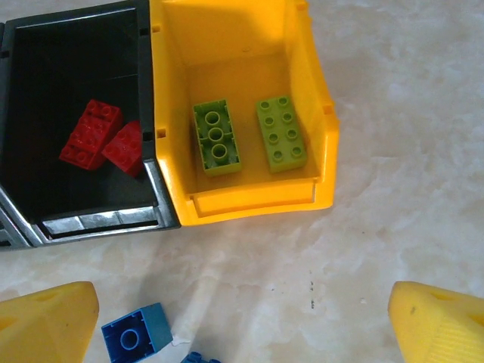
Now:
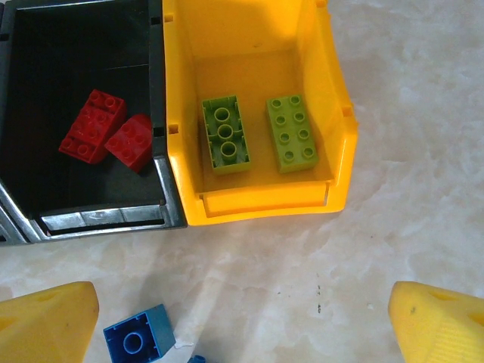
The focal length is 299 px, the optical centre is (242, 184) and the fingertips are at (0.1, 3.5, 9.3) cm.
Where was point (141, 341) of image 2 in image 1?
[137, 337]
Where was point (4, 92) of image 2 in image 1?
[5, 105]
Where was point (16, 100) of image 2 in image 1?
[16, 112]
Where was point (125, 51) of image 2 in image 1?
[120, 62]
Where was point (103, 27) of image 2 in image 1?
[97, 40]
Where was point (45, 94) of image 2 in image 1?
[45, 105]
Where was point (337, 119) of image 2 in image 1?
[319, 118]
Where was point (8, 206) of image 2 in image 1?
[11, 211]
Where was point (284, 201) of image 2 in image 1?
[273, 199]
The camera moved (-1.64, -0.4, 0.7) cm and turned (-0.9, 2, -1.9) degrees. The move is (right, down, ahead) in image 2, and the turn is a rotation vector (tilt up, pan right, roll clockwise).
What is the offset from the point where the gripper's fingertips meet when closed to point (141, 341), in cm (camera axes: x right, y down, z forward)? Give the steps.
Match in image 1: (137, 337)
Lens distortion: small
Without the rotation = (137, 337) rotated by (0.9, -2, 1.9) degrees = (121, 329)
Shift in x = 121 - 141 = -20 px
Pixels from centre = 121 - 242 = -121 px
Depth = (focal length × move right - pixels from centre × move ahead) / shift = (299 × (-1.64) - (-121) × 0.7) / (-20) = (-490.36 - (-84.7)) / (-20) = -405.66 / (-20) = 20.3 cm
Right of the camera = (x - centre x) × depth / focal length = (141 - 242) × 20.3 / 299 = -6.9 cm
Down from the camera = (y - centre y) × depth / focal length = (341 - 184) × 20.3 / 299 = 10.7 cm
Offset = (right, down, depth) - fingertips = (-6.9, 10.7, 20.3) - (0.1, 3.5, 9.3) = (-7.0, 7.2, 11.0) cm
Would closing now pinch that exact spot? no
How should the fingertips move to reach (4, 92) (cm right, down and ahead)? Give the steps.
Match in image 1: (5, 105)
Lens distortion: small
Without the rotation = (5, 105) rotated by (0.9, -2, 1.9) degrees = (-11, 89)
Shift in x = -11 - 4 = -15 px
Pixels from centre = -11 - 242 = -253 px
Depth = (focal length × move right - pixels from centre × move ahead) / shift = (299 × (-1.64) - (-253) × 0.7) / (-15) = (-490.36 - (-177.1)) / (-15) = -313.26 / (-15) = 20.9 cm
Right of the camera ≈ -16.9 cm
Down from the camera ≈ -6.5 cm
Offset = (right, down, depth) - fingertips = (-16.9, -6.5, 20.9) - (0.1, 3.5, 9.3) = (-17.0, -10.0, 11.6) cm
Would closing now pinch that exact spot? no
